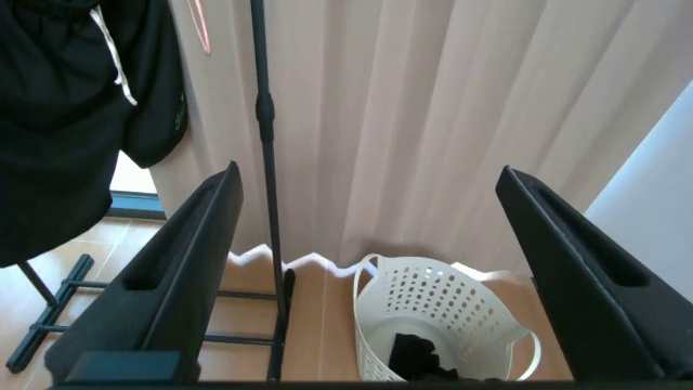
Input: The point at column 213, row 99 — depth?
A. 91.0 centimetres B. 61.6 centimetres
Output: A
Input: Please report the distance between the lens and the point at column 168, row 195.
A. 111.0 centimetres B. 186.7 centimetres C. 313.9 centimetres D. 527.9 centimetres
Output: A
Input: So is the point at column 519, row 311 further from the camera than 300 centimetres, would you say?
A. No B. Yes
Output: A
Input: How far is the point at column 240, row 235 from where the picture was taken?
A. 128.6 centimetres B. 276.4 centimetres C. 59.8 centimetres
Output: A
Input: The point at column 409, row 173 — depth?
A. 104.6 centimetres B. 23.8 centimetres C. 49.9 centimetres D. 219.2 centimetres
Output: A
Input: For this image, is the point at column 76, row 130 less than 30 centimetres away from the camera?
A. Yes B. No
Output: B
